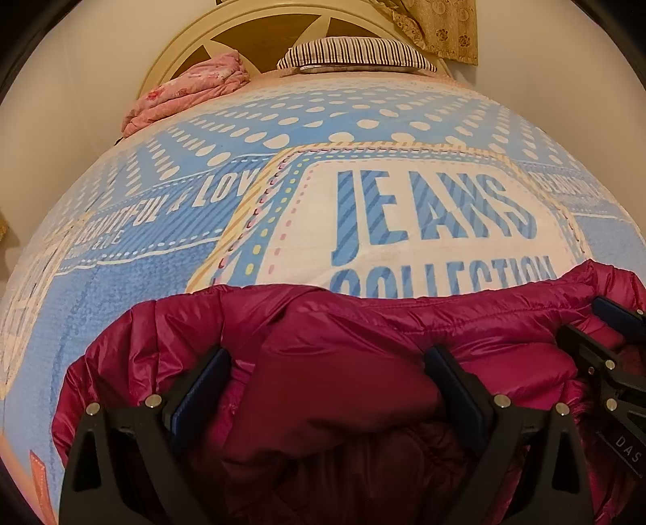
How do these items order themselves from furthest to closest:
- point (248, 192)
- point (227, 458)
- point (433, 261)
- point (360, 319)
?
point (248, 192) → point (433, 261) → point (360, 319) → point (227, 458)

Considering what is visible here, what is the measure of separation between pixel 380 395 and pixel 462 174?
0.728 ft

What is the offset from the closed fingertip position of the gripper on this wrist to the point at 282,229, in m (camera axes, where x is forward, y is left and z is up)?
(0.036, 0.028, 0.066)

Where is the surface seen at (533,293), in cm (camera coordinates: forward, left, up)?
(10.1, -11.7, -1.0)

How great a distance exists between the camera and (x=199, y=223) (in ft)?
0.603

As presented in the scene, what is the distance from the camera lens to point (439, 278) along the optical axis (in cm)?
13.4

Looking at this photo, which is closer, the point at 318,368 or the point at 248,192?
the point at 318,368

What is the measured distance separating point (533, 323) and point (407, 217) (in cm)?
11.0

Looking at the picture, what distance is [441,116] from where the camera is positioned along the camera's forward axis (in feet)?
1.040

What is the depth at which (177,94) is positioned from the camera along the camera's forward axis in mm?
638

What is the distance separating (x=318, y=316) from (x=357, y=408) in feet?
0.124

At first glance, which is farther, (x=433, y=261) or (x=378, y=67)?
(x=378, y=67)

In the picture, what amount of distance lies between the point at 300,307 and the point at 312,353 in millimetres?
20

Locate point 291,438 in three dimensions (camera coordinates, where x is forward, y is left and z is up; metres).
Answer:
(0.066, 0.010, -0.052)

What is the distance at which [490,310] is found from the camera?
0.324 feet

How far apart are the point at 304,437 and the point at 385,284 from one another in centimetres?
9.2

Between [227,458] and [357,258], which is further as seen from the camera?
[357,258]

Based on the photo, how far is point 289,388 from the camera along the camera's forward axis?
7.8 cm

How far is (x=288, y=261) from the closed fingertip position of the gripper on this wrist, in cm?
5.2

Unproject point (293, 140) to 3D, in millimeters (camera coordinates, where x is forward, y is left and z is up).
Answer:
(264, 37, 162)

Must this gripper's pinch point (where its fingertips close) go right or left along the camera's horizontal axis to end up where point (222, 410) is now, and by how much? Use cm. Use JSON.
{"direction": "left", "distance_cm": 4.2}

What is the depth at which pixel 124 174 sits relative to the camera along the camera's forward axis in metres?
0.327

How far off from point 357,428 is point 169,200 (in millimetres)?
263

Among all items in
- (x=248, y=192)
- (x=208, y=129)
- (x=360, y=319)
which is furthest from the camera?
(x=208, y=129)

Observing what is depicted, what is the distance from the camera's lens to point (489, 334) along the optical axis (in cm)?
9.4

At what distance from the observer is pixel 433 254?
0.474 feet

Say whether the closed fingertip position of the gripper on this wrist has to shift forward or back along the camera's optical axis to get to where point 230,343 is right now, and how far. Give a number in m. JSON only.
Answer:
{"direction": "back", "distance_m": 0.031}
